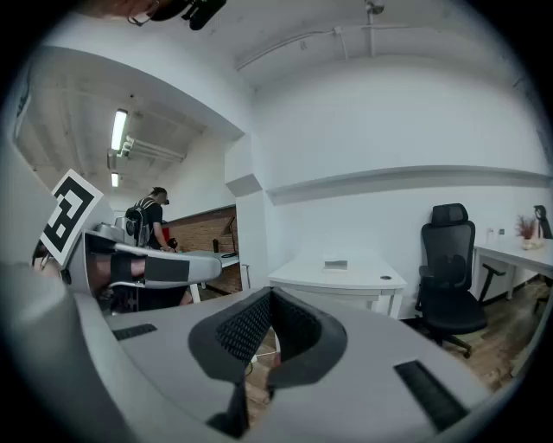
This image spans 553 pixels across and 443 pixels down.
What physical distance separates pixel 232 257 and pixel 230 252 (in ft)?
0.888

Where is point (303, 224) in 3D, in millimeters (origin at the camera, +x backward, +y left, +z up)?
(-1297, -275, -24)

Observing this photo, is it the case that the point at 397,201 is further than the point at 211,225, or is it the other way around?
the point at 211,225

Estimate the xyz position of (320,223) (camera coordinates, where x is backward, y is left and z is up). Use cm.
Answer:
(-122.0, -42.0, -1.5)

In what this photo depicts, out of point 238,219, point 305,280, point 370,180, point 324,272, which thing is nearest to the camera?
point 305,280

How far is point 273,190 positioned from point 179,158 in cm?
262.3

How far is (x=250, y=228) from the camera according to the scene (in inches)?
54.32

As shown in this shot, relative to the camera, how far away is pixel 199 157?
2.034m

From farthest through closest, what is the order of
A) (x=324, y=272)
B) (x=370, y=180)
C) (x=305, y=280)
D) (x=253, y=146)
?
(x=253, y=146), (x=370, y=180), (x=324, y=272), (x=305, y=280)

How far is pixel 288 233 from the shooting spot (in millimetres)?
1376

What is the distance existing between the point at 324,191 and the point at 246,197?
32.18 inches

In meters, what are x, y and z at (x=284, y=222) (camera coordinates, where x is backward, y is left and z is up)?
(-1.397, -0.089, -0.007)

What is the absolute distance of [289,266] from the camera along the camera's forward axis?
98.0 centimetres

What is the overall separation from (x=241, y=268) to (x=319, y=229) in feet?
3.143

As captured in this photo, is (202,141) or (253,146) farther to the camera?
(202,141)

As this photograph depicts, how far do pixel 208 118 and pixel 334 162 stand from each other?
49.38 inches

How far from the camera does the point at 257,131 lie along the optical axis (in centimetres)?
137.5

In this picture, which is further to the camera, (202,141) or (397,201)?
(202,141)

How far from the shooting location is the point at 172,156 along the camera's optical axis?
7.326ft

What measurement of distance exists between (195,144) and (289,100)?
201.9 cm

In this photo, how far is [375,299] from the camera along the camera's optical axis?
1.737 ft

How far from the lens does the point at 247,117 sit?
51.55 inches

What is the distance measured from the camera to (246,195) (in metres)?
1.407
